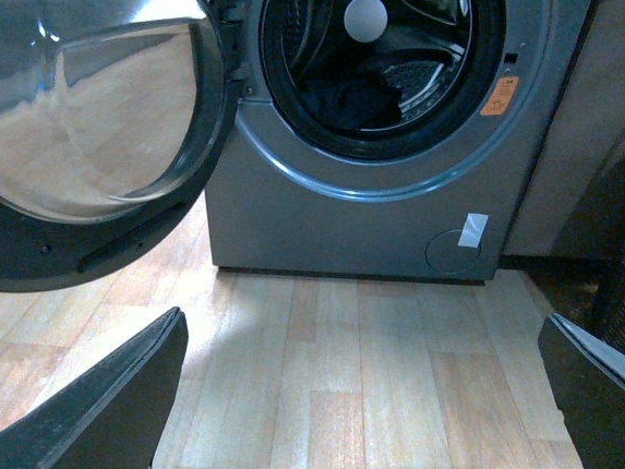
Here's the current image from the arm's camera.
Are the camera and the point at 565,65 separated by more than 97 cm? no
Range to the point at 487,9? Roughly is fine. 67 cm
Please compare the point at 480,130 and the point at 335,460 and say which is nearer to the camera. the point at 335,460
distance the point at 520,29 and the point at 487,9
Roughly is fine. 6 cm
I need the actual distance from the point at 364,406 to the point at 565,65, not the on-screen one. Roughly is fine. 64 cm
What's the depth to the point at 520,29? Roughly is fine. 66 cm
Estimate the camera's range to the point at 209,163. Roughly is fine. 70 cm
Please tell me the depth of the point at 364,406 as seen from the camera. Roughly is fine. 71 cm
